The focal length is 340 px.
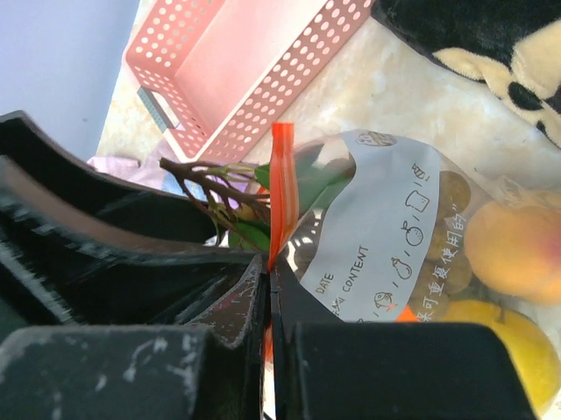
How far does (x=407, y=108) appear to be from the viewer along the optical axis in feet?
1.137

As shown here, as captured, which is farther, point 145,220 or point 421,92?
point 421,92

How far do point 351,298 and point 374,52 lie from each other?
30.6cm

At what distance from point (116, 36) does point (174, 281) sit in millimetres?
672

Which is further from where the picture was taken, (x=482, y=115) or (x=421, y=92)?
(x=421, y=92)

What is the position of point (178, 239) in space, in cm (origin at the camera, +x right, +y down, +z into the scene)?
(-5.8, 1.5, 19.6)

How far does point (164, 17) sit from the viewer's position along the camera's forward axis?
0.441 meters

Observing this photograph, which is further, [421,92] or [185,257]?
[421,92]

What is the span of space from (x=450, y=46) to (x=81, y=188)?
0.954ft

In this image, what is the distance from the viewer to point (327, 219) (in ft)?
0.494

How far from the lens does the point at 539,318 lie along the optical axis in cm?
28.6

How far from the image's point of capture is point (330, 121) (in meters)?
0.390

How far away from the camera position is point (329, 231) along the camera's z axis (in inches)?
5.92

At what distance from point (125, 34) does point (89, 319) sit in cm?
68.5

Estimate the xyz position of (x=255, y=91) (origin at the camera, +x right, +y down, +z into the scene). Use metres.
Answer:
(-0.025, -0.124, 0.349)

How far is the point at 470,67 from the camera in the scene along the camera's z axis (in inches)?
11.23

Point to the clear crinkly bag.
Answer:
[386, 220]

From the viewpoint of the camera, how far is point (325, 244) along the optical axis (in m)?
0.149
